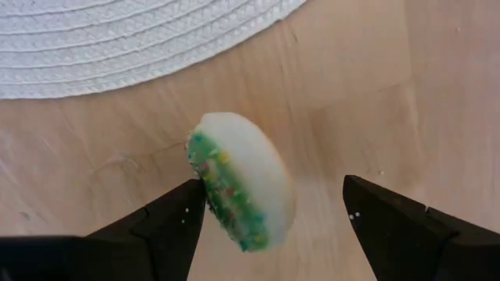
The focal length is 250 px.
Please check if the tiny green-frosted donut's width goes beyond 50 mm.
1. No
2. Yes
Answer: 1
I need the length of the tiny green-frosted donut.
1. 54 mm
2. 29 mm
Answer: 1
